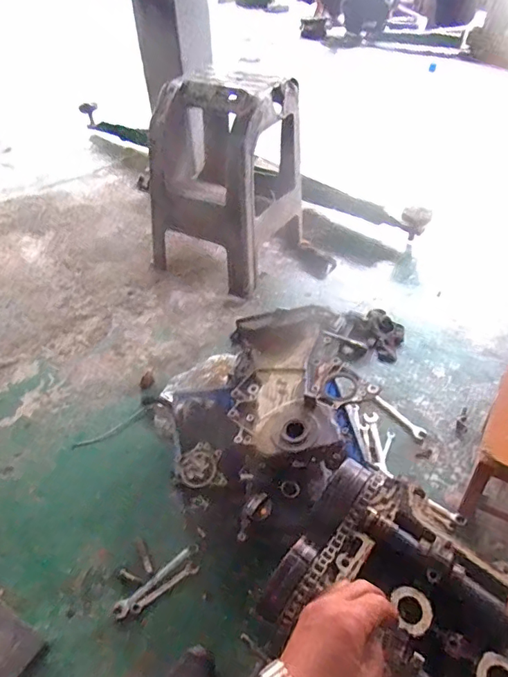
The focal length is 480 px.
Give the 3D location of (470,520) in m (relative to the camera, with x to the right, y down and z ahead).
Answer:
(0.461, 0.386, 1.021)

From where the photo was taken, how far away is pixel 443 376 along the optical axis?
1379 mm

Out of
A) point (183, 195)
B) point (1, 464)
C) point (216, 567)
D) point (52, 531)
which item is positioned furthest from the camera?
point (183, 195)

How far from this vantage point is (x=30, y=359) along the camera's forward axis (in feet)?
4.79

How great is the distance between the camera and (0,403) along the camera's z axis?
134.5 cm

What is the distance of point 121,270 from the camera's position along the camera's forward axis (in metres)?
1.78

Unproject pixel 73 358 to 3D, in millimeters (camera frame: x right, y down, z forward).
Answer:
(-553, 60, 1466)

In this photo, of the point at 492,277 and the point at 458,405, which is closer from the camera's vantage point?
the point at 458,405

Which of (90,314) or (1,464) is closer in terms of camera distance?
(1,464)

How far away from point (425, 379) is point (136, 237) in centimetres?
122.4

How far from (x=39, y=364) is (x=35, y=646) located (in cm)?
77.2

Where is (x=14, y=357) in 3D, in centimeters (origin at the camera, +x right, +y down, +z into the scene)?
(-73.0, 5.8, 146.2)

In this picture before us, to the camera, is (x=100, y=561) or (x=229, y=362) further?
(x=229, y=362)

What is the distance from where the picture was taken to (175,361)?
146.9 cm

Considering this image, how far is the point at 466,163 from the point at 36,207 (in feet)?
5.88

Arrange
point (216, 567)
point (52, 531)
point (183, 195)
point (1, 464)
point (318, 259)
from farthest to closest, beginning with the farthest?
1. point (318, 259)
2. point (183, 195)
3. point (1, 464)
4. point (52, 531)
5. point (216, 567)

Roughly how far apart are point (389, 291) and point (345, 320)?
26.5 centimetres

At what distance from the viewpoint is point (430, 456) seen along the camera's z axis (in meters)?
1.17

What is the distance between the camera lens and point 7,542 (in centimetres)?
106.8

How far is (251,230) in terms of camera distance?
59.38 inches

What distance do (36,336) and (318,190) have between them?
1.16 m

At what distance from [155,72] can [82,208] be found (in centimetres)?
66.1

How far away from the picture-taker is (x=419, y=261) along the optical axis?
1776 mm
